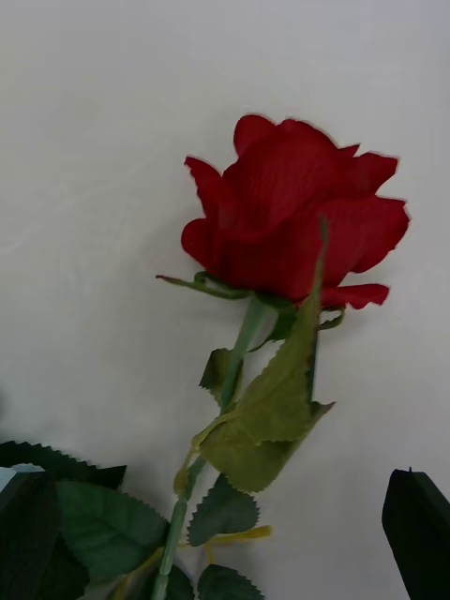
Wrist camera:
The depth of pixel (358, 110) is 7.8 inches.
Pixel (412, 26) appears at a camera distance of 8.2 inches.
Measured from the camera, pixel (382, 276) is 7.6 inches away.
Measured in 3D, the distance from pixel (185, 513) to pixel (279, 520) is 1.9 inches.
The estimated distance from pixel (382, 276) to pixel (91, 66) is 7.0 inches.
In this image, the depth of pixel (279, 520) is roughly 6.8 inches.
The image puts pixel (91, 66) at a depth of 6.8 inches.
